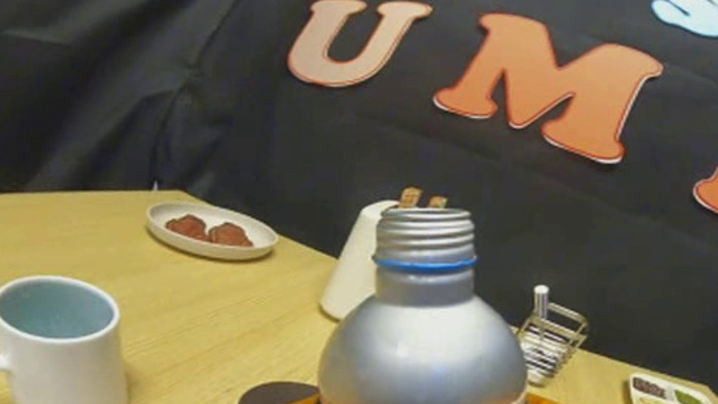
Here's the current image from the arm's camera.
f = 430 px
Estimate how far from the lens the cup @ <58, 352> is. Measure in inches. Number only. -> 6.8
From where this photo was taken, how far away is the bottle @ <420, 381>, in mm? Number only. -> 97
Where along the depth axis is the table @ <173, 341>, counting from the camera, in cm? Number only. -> 36.9
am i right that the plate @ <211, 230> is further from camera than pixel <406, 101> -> No
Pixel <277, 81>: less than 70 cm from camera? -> No
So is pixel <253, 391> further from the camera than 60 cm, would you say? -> No
